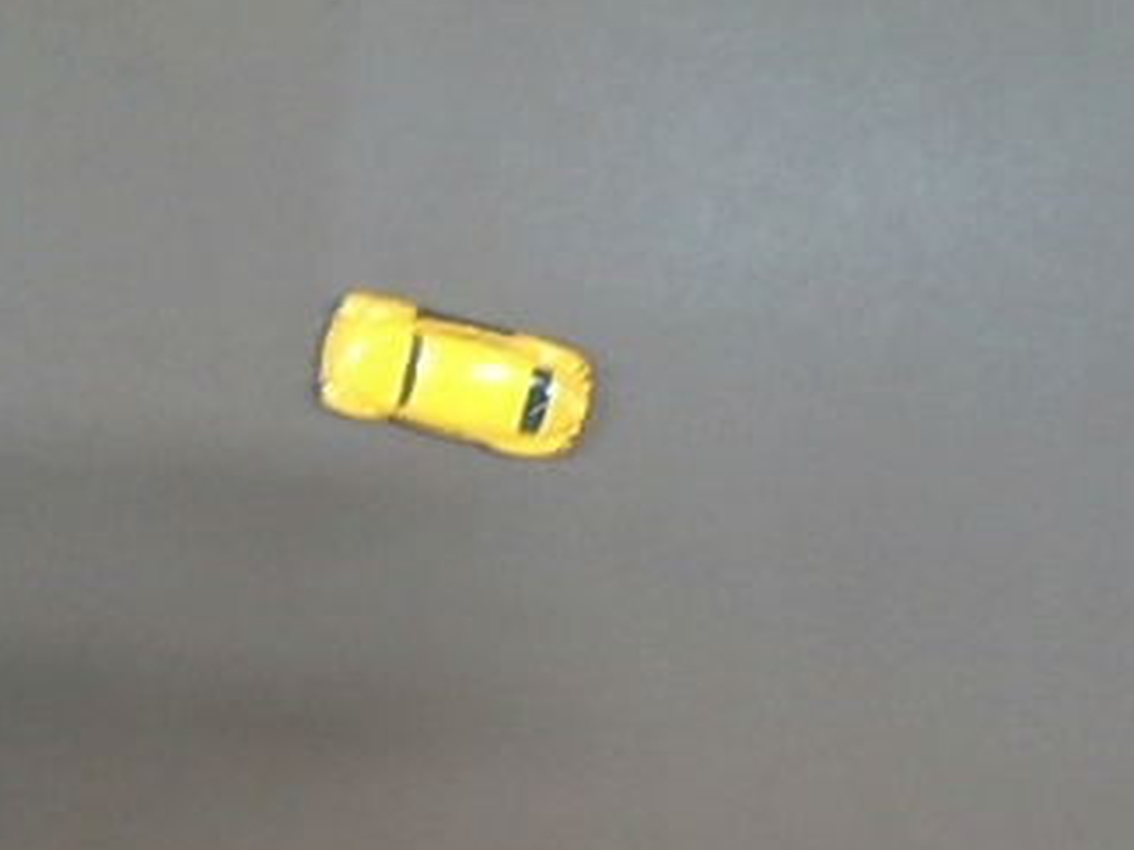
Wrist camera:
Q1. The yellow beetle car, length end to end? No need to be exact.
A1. 4 inches or so.

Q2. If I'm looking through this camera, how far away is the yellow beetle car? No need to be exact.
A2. The depth is 20 inches.

